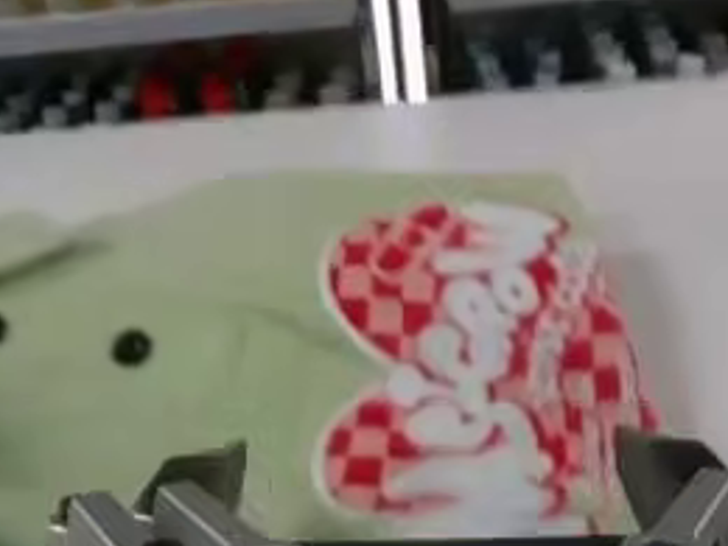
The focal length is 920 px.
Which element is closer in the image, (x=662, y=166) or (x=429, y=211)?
(x=429, y=211)

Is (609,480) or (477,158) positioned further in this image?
(477,158)

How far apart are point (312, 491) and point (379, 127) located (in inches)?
11.40

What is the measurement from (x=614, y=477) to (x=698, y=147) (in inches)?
9.69

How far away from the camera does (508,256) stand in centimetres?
31.7

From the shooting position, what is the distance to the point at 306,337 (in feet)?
0.980

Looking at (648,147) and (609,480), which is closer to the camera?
(609,480)

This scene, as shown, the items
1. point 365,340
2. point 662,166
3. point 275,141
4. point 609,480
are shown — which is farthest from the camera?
point 275,141

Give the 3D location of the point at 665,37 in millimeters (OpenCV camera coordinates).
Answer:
(385, -299, 1140)

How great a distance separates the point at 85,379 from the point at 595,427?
160 millimetres

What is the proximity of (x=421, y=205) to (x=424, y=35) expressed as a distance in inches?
26.19

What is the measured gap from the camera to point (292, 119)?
1.779ft

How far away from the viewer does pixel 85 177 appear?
503 millimetres

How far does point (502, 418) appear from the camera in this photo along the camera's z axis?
0.271m

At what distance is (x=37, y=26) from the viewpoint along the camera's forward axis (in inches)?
41.62

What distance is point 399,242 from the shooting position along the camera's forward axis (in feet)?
1.054

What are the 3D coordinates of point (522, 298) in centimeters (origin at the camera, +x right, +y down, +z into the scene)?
(5.3, 0.8, 30.5)

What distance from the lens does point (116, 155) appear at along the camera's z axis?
52.3 cm

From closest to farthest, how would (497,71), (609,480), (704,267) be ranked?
(609,480), (704,267), (497,71)

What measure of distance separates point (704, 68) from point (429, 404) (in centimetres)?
89.5

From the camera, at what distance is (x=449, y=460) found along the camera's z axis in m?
0.263

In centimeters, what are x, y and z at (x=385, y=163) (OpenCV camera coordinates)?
(1.2, -5.6, 47.2)

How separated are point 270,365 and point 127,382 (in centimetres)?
4.6
